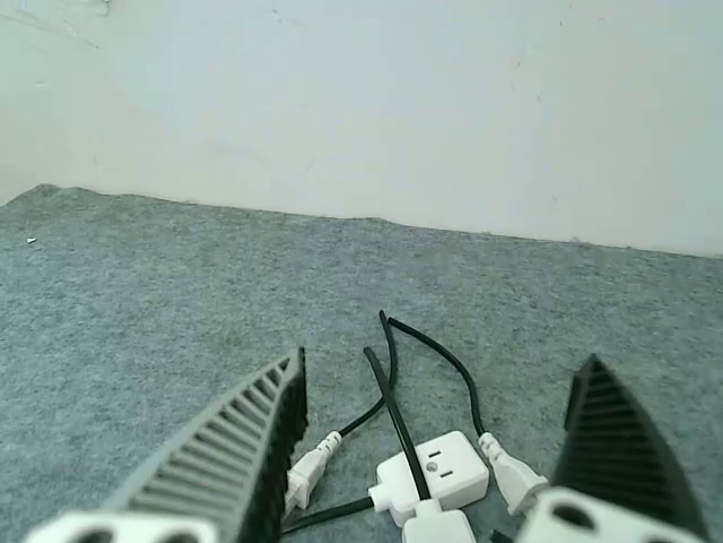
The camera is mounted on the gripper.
The distance from the camera to point [539, 294] is 47.1cm.
Looking through the camera, the pale wall at [362, 102] is about 51.6cm away.
Along the camera's viewing axis, point [144, 364] is 39.9cm out.
The depth of point [157, 334] is 42.6cm.
Measured from the camera, point [582, 242] is 55.2cm away.
In this photo, of point [345, 464] and point [532, 138], the one closer to the camera is point [345, 464].
Point [288, 266] is at a depth of 50.3cm.
Measured point to point, point [144, 364] and the pale wall at [362, 102] are 32.1cm apart.
